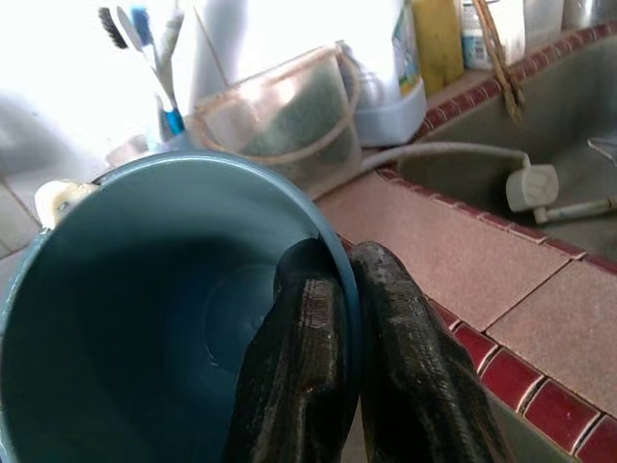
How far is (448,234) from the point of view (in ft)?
0.750

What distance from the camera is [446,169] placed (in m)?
0.374

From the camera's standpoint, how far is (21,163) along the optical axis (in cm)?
29.1

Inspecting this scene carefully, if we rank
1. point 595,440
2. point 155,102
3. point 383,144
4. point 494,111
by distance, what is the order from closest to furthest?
point 595,440 < point 155,102 < point 383,144 < point 494,111

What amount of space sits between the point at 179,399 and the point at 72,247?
53 millimetres

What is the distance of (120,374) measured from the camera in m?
0.093

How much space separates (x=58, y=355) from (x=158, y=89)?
217 millimetres

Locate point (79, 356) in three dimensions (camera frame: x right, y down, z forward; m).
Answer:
(-0.050, 0.027, 0.082)

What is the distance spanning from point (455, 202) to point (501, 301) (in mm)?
90

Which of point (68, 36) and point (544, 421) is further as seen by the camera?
point (68, 36)

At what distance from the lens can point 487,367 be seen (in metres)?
0.160

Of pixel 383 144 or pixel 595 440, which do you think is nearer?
pixel 595 440

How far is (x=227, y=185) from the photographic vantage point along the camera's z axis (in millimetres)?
78

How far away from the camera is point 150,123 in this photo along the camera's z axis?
0.266 meters

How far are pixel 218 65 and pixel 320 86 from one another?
118mm

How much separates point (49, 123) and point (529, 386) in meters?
0.347

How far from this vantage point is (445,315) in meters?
0.183

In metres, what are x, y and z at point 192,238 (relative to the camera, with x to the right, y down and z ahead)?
(-0.032, 0.003, 0.104)

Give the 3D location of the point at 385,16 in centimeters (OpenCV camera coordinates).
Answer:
(5.4, -15.8, 28.8)

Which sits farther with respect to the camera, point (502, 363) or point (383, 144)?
point (383, 144)

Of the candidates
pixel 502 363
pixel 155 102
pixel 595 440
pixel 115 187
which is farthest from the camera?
pixel 155 102

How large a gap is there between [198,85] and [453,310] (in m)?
0.277

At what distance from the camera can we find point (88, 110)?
300 mm
